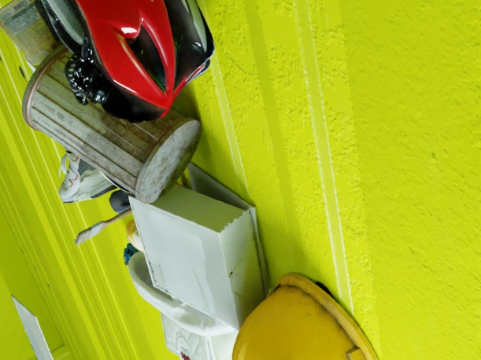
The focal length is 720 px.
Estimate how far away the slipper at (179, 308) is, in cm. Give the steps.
Edge pixels: (129, 260), (225, 334)
True span parallel to the image plane ≈ 18.2 cm
Span in the image = √((225 − 129)² + (334 − 260)²) = 121 px
Distance from the camera = focal length × true span / span in the image = 720 × 18.2 / 121 = 108.3 cm
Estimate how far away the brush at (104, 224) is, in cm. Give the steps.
Edge pixels: (74, 241), (131, 210)
True span parallel to the image plane ≈ 11.1 cm
Span in the image = √((131 − 74)² + (241 − 210)²) = 65 px
Distance from the camera = focal length × true span / span in the image = 720 × 11.1 / 65 = 123.0 cm
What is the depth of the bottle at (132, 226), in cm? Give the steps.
Edge pixels: (181, 177), (135, 249)
True span parallel to the image plane ≈ 12.4 cm
Span in the image = √((181 − 135)² + (249 − 177)²) = 85 px
Distance from the camera = focal length × true span / span in the image = 720 × 12.4 / 85 = 105.0 cm
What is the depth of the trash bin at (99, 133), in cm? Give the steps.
Edge pixels: (27, 84), (184, 168)
True span parallel to the image plane ≈ 22.7 cm
Span in the image = √((184 − 27)² + (168 − 84)²) = 178 px
Distance from the camera = focal length × true span / span in the image = 720 × 22.7 / 178 = 91.8 cm
